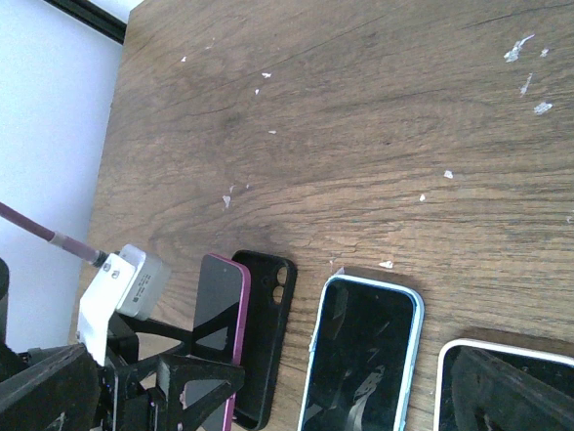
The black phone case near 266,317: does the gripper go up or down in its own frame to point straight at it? down
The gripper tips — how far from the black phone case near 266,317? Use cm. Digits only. 24.0
